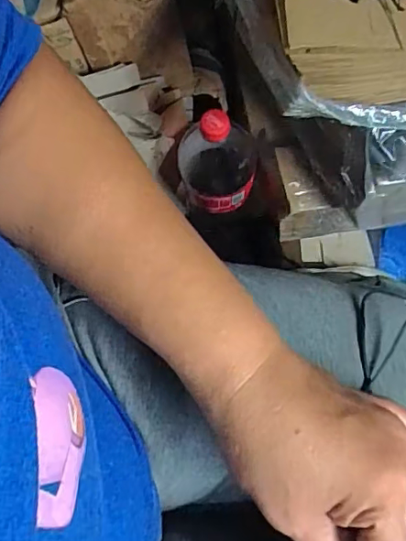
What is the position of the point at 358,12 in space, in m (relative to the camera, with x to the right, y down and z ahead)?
(0.114, -0.188, 0.360)

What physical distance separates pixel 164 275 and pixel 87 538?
0.103 m

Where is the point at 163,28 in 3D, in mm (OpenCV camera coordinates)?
(-42, -253, 522)

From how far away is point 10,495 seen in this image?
0.546 feet

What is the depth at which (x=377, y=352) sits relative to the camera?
0.303 meters

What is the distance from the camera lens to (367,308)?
0.319m

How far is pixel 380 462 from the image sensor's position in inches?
9.07

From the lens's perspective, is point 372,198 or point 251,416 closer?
point 251,416

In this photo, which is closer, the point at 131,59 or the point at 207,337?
the point at 207,337

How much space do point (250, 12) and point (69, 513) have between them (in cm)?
36.6

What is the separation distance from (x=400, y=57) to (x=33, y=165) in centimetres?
27.4

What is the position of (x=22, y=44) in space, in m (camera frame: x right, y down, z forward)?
(-0.085, -0.106, 0.236)

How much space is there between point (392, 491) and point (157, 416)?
126 millimetres

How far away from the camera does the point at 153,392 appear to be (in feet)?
0.977

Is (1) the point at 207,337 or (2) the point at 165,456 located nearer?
(1) the point at 207,337

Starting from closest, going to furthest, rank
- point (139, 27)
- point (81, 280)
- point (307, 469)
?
point (307, 469), point (81, 280), point (139, 27)

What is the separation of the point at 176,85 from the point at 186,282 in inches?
16.91

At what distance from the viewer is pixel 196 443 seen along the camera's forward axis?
0.995ft

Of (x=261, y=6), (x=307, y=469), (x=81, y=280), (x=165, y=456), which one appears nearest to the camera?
(x=307, y=469)

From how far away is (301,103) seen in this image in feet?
1.236

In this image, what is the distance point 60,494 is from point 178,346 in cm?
7.5

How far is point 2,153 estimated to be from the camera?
0.235m

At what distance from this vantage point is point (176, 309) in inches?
9.32
